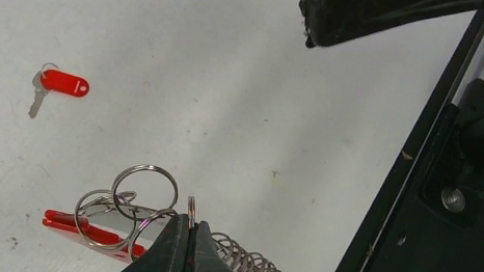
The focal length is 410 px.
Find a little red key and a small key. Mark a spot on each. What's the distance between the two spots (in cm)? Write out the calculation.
Little red key: at (56, 80), depth ~ 41.3 cm
Small key: at (41, 92), depth ~ 41.2 cm
Offset across the image ~ 2.0 cm
Depth offset = 41.3 - 41.2 = 0.1 cm
Straight-line distance = sqrt(offset across the image**2 + depth offset**2) = sqrt(2.0**2 + 0.1**2) = 2.0 cm
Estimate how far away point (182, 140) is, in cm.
42.6
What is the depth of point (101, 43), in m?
0.442
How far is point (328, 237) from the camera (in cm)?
42.5
